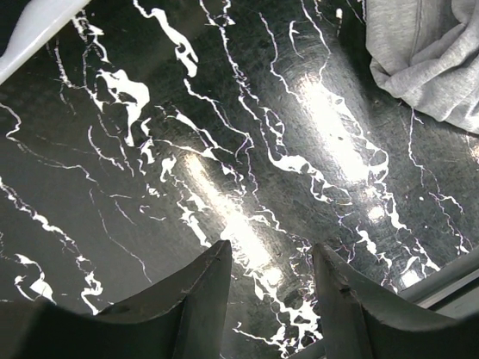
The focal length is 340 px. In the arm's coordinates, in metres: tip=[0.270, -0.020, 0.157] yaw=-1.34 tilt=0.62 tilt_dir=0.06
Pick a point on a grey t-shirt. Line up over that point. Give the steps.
Grey t-shirt: at (441, 51)
Spot straight below the gripper: (253, 187)
Offset right in the image: about 0.145 m
Offset up in the image: about 0.112 m
Image right, in the arm's axes = (cos(yaw), sin(yaw)) = (cos(-1.34), sin(-1.34)) = (0.229, -0.973)
Image up, in the arm's axes = (-sin(yaw), cos(yaw)) = (0.973, 0.229)
Move = offset right * image right + offset up * image up = 0.145 * (0.229, -0.973) + 0.112 * (0.973, 0.229) = (0.142, -0.115) m
Target = tip + move = (0.270, -0.020) + (0.142, -0.115) = (0.412, -0.135) m
Distance to move = sqrt(0.142^2 + (-0.115)^2) = 0.183 m
Lined up before moving (within 0.02 m)? 0.183 >= 0.02, so no
